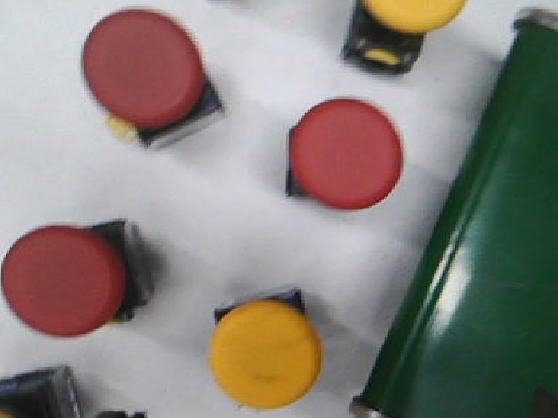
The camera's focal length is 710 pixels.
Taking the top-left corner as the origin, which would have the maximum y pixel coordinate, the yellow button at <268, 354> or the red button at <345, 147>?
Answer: the yellow button
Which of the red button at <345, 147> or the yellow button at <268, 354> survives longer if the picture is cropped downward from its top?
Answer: the yellow button
